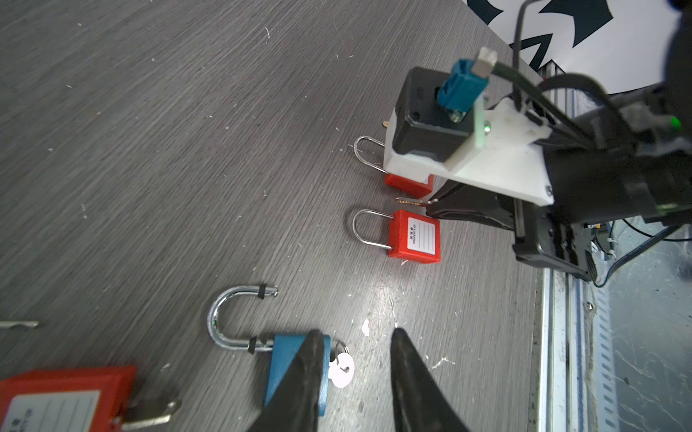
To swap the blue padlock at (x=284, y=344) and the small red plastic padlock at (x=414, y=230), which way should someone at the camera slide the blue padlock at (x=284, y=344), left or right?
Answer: right
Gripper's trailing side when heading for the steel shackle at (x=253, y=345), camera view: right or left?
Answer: right
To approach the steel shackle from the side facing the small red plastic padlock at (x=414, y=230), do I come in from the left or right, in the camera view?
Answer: right
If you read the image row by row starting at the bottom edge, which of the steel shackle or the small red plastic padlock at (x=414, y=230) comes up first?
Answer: the steel shackle
